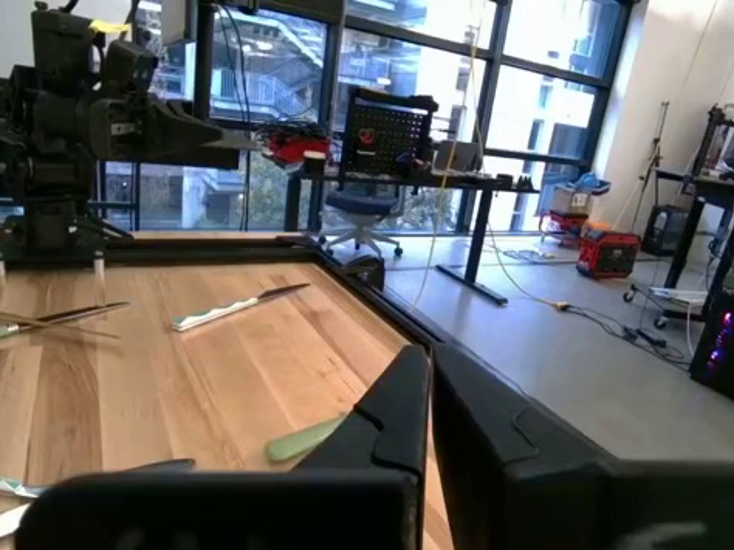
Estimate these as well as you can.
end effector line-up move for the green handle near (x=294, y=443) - left 75 millimeters; down 191 millimeters
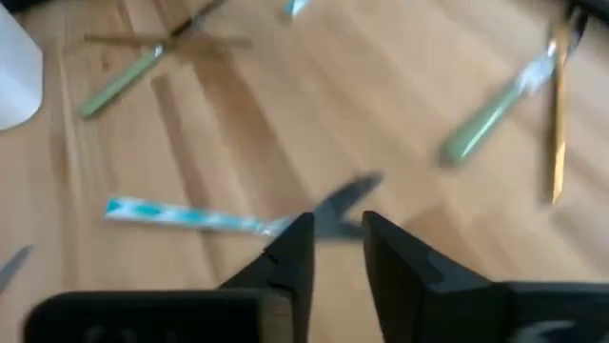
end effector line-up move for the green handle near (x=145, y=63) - left 186 millimeters; up 49 millimeters
